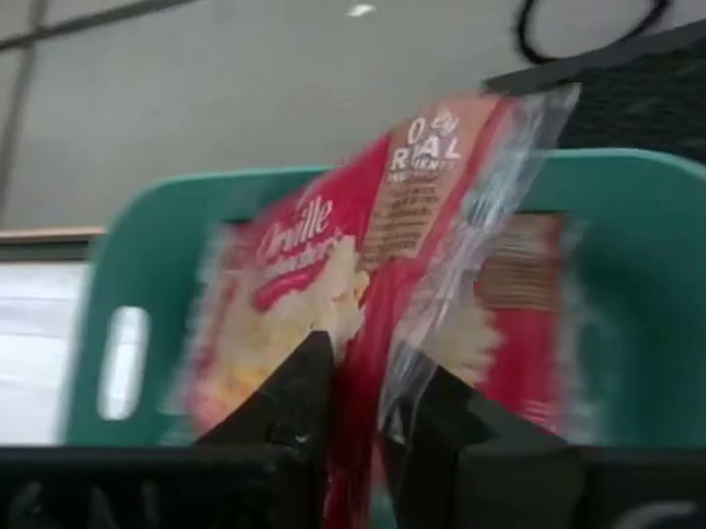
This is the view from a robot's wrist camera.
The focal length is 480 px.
Determine whether the teal-green plastic tub located at column 665, row 279 is within 15 in of the end-effector fingertips. Yes or no?
yes
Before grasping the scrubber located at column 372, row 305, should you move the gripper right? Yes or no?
The camera can't see the scrubber from here.
